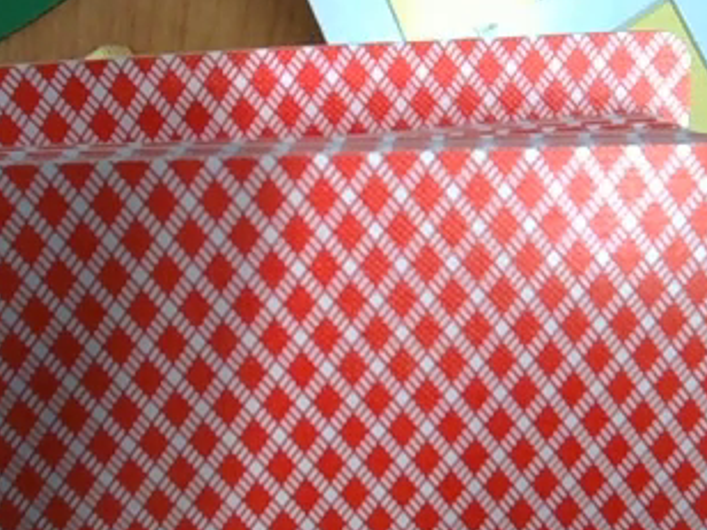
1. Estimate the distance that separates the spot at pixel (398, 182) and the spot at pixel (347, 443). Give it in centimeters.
2.1 centimeters
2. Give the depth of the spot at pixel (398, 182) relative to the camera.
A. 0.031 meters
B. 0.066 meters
B
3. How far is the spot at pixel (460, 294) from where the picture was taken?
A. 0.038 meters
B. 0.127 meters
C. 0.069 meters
C
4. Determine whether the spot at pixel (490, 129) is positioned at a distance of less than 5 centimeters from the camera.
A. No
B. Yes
A
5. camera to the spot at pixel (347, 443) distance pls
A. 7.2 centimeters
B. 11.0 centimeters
A
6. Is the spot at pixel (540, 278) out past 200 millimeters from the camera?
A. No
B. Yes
A
